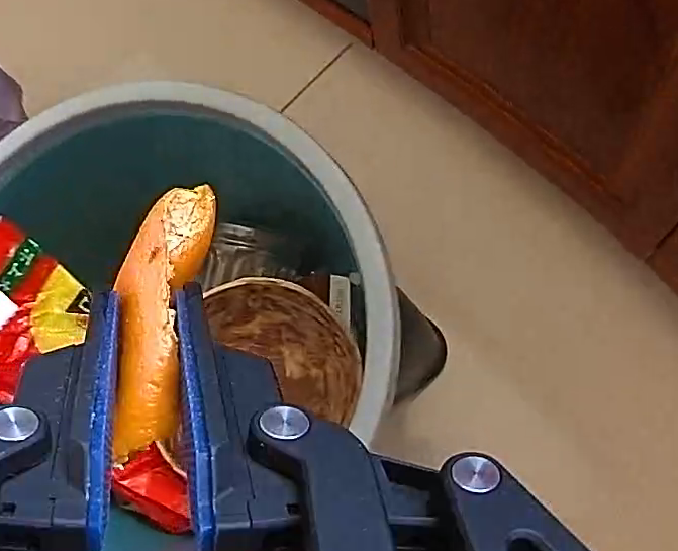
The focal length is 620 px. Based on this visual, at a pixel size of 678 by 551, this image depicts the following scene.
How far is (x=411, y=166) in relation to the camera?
0.707 m

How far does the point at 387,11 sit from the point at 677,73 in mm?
309

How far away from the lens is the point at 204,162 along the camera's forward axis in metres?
0.300

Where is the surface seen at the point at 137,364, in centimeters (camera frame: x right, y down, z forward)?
(-3.5, 1.7, 10.8)

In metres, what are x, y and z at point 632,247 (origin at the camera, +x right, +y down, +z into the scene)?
(0.295, -0.013, 0.571)

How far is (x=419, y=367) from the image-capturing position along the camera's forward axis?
0.610 meters

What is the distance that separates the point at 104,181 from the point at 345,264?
13.5 cm

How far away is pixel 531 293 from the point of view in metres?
0.654

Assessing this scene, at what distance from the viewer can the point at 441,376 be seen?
650 mm

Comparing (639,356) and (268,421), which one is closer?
(268,421)

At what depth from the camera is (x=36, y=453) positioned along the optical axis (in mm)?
72

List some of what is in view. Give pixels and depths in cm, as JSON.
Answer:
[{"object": "trash bin", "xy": [342, 196], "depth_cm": 24.2}, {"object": "orange snack wrapper", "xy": [160, 307], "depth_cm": 11.5}]

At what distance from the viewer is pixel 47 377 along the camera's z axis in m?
0.088

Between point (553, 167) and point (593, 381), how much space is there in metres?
0.228

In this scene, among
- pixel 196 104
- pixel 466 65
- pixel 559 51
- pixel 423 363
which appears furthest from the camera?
pixel 423 363

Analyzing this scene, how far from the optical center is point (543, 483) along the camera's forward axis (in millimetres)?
610

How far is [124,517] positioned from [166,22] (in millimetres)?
712

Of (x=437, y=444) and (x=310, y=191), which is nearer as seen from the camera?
(x=310, y=191)
